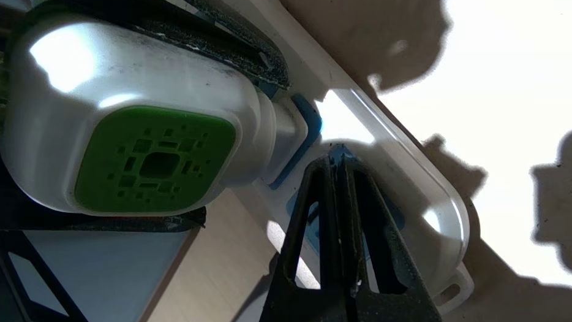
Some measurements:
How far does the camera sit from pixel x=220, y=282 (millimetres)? 1178
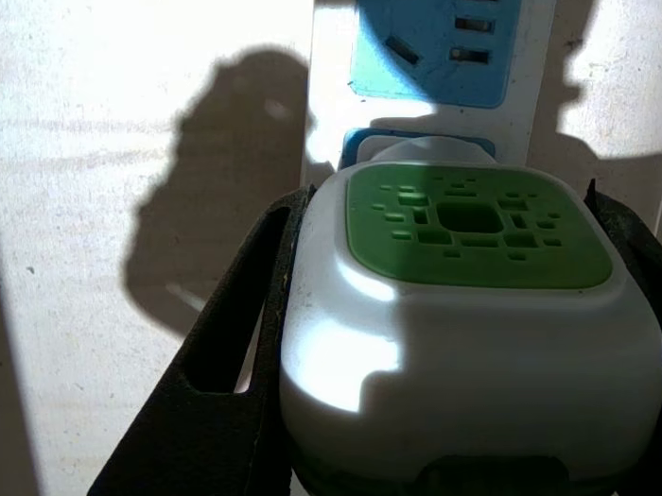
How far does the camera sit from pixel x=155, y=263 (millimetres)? 195
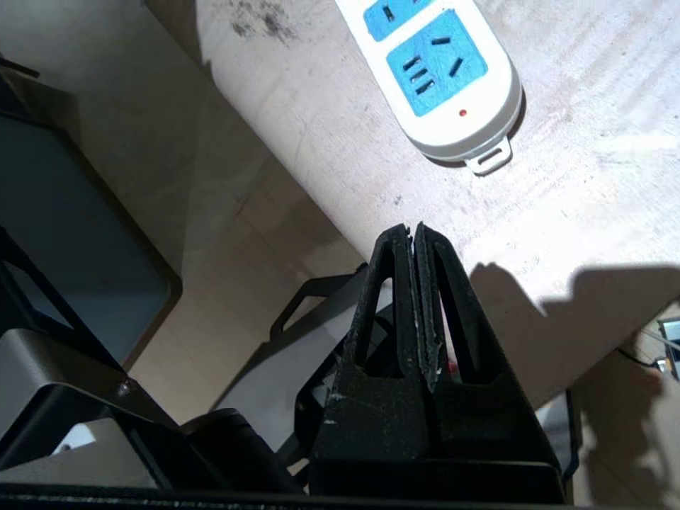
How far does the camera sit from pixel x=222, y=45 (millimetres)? 275
